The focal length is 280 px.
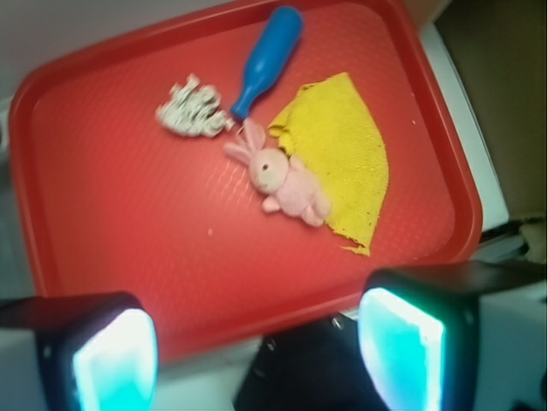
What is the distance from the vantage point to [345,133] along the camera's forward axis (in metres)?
0.247

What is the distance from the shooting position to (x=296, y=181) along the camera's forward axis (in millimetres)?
235

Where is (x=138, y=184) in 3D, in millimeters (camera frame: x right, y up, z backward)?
(-114, 24, -263)

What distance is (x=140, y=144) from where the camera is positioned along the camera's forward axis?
10.44 inches

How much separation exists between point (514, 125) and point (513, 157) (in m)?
0.030

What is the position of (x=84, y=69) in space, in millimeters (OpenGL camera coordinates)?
(-175, 139, -267)

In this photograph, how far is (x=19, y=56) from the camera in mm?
242

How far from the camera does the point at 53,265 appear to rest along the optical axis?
0.258m

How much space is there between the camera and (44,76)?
0.857ft

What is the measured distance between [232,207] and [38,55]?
9.50 inches

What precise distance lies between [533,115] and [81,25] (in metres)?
0.406

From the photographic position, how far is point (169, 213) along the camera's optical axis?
0.856ft

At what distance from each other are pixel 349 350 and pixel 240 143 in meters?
0.202

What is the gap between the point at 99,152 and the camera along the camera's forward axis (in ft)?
0.869

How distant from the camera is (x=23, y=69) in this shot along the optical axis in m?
0.256

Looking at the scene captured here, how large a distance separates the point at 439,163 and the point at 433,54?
121 millimetres

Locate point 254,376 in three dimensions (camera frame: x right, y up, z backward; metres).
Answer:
(-0.005, -0.145, -0.240)

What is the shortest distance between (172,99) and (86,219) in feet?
0.456
